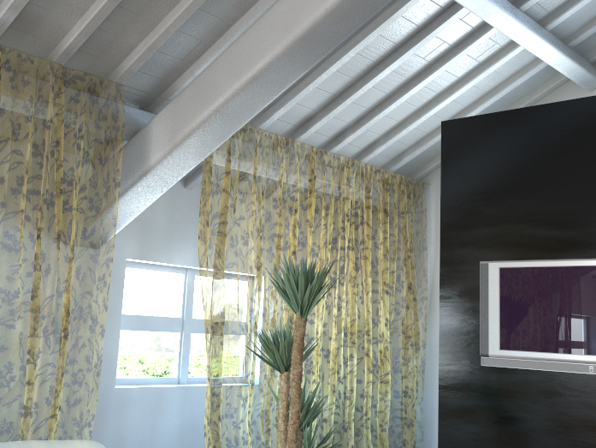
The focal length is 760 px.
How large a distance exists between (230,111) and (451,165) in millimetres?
1615

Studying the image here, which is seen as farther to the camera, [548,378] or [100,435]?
[100,435]

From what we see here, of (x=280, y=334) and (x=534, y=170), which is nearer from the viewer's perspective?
(x=280, y=334)

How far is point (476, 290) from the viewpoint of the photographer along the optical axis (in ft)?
16.0

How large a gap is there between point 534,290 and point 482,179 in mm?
805

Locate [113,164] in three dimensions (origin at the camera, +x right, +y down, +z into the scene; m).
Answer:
(-2.43, -0.78, 9.87)

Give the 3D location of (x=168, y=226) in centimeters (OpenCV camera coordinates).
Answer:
(-102, 2, 591)

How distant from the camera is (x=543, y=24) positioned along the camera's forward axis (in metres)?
5.59

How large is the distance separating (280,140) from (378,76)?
6196 millimetres

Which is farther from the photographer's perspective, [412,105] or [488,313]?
[412,105]

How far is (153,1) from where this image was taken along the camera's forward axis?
4.24m

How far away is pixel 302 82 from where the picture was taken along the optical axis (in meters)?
5.36

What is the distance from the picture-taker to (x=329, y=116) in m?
5.77

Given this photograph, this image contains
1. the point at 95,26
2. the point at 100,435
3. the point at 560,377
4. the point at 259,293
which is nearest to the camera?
the point at 95,26

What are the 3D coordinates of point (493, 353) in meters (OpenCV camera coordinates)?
(1.19, 0.78, 4.70)

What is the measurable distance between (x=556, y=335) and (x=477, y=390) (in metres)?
0.63

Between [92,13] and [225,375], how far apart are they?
7.95 metres

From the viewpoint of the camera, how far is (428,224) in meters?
7.13

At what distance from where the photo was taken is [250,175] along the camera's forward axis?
11694 mm

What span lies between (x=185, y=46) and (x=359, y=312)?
9287 mm

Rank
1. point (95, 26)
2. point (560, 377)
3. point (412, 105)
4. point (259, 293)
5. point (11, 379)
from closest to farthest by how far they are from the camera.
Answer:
1. point (95, 26)
2. point (560, 377)
3. point (412, 105)
4. point (11, 379)
5. point (259, 293)

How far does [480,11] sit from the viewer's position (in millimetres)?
4825

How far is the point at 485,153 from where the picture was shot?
4.96 m
